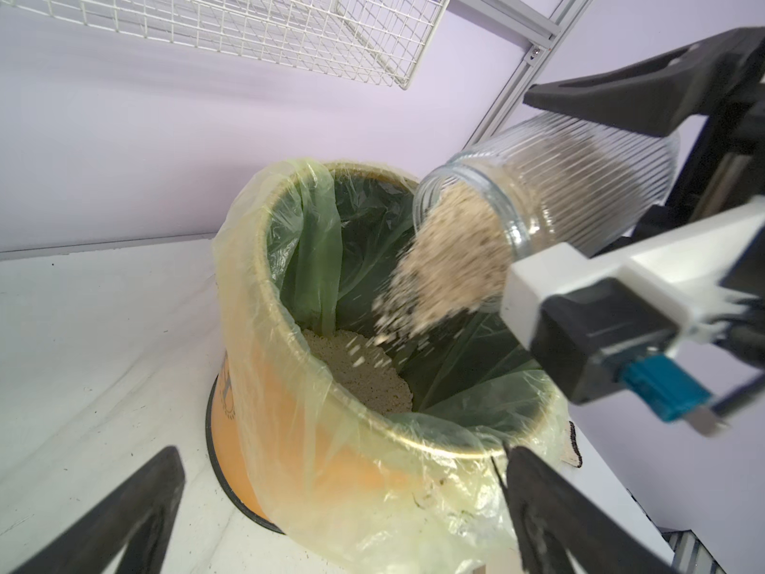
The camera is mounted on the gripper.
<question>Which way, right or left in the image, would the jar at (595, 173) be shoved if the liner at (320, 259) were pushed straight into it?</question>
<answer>Right</answer>
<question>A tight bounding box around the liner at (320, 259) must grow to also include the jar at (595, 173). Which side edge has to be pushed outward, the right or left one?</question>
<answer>Right</answer>
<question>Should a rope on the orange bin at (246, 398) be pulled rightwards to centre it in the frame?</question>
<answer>Yes</answer>
